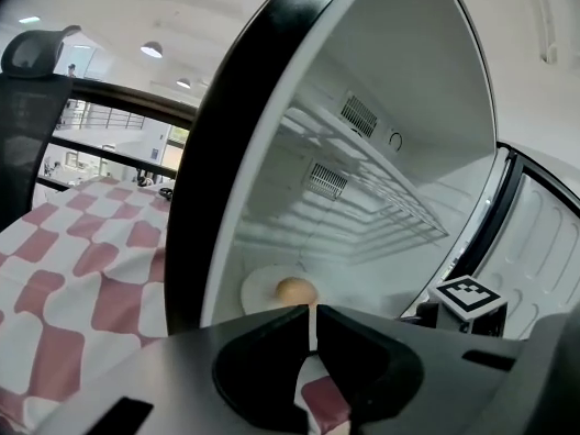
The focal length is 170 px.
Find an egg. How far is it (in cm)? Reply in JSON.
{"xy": [292, 290], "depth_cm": 20.7}
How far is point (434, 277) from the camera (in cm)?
28.1
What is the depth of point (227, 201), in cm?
6.2
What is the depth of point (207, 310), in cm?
8.3
